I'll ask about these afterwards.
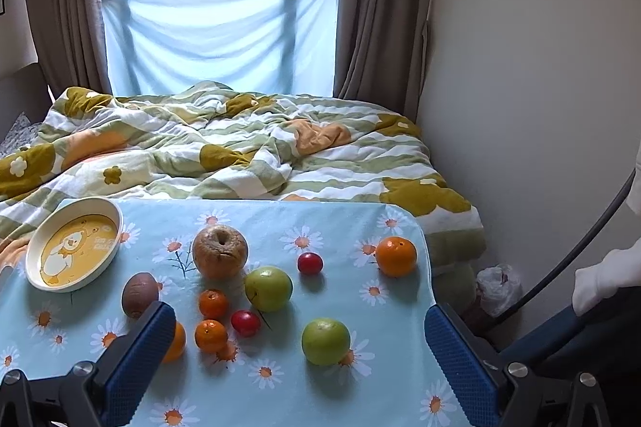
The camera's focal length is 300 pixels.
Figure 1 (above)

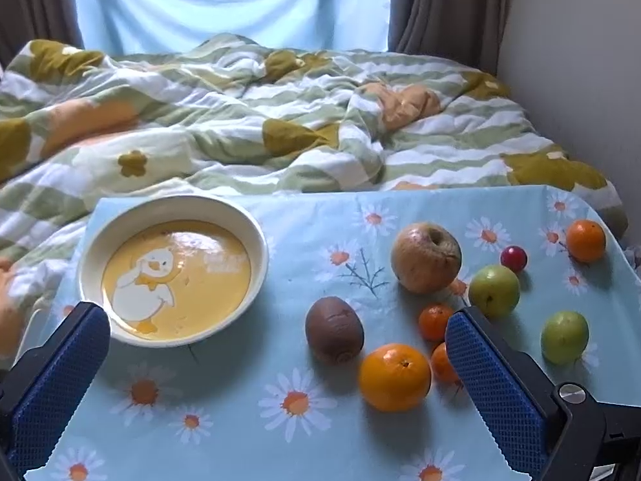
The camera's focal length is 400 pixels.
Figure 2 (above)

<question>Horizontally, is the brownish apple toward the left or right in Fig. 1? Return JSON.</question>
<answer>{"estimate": "left"}</answer>
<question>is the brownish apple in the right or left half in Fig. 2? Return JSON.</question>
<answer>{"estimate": "right"}</answer>
